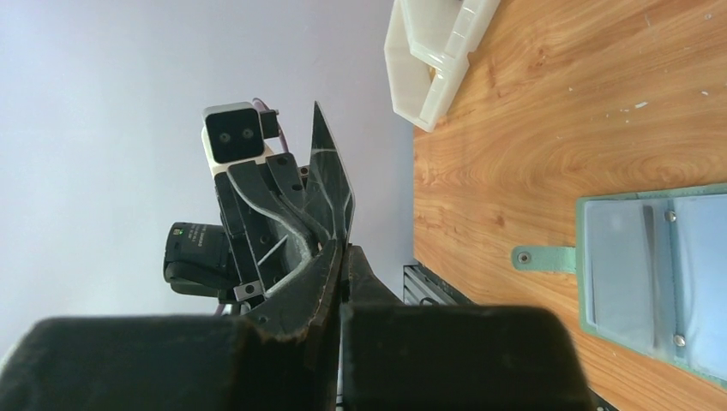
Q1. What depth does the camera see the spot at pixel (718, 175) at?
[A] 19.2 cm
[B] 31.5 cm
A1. [A]

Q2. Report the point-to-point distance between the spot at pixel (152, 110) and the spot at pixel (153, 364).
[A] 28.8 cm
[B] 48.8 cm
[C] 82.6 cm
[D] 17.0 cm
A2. [C]

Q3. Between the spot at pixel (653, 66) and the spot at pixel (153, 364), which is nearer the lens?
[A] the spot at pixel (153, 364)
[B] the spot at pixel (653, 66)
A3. [A]

